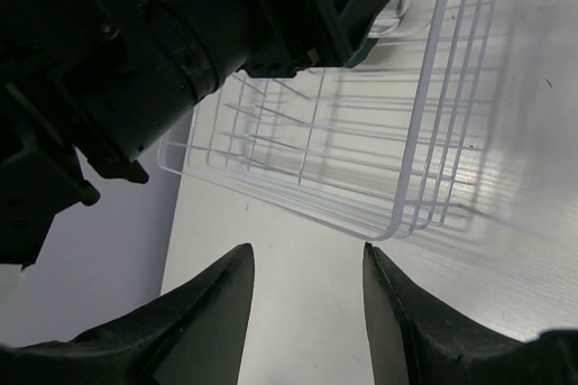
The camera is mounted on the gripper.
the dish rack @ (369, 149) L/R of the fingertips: right
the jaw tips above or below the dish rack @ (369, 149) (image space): below
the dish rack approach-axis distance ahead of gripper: 265mm
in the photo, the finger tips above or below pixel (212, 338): above
